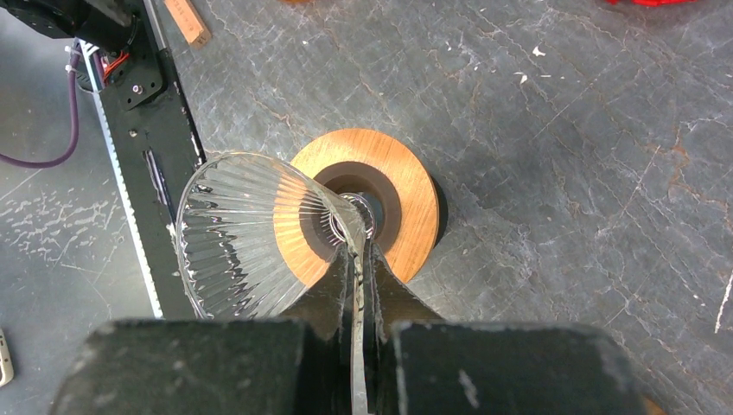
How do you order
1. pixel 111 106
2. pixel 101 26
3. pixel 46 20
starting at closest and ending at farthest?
pixel 46 20 < pixel 101 26 < pixel 111 106

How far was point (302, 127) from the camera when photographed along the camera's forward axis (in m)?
0.390

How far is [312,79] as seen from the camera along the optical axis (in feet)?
1.275

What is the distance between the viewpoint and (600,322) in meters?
0.297

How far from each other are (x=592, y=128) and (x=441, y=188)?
13.2 centimetres

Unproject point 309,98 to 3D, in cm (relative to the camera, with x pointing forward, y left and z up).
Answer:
(38.9, 5.7, 11.4)

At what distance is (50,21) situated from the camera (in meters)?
0.369

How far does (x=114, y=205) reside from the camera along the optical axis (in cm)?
46.6

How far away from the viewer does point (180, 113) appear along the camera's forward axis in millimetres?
440

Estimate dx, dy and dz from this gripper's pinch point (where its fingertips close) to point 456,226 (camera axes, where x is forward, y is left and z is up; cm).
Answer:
(18.7, -8.4, 0.1)

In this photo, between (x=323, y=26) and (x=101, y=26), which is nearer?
(x=323, y=26)

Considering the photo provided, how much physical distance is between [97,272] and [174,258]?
0.127 m

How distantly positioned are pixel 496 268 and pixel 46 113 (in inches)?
24.33

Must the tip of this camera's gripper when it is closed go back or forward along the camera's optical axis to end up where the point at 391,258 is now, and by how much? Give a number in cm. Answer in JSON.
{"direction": "forward", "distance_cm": 5.7}

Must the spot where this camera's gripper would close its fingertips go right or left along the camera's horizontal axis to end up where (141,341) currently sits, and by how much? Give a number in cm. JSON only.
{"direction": "left", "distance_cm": 1.8}

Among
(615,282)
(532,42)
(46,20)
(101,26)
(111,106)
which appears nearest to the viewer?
(615,282)

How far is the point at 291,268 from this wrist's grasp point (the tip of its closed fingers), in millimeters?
75

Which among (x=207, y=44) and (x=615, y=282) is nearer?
(x=615, y=282)

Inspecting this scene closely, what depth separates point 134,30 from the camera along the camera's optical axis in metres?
0.450

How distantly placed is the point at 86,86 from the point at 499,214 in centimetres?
54.2

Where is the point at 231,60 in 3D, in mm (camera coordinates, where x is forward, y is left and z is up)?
(422, 152, 169)

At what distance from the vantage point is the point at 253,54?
41.3cm

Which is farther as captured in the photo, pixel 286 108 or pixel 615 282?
pixel 286 108

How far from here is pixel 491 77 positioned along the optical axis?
332mm

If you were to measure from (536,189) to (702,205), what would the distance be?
116mm

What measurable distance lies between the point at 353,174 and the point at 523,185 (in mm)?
177

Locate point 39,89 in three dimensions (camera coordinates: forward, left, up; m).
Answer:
(0.523, 0.459, 0.168)
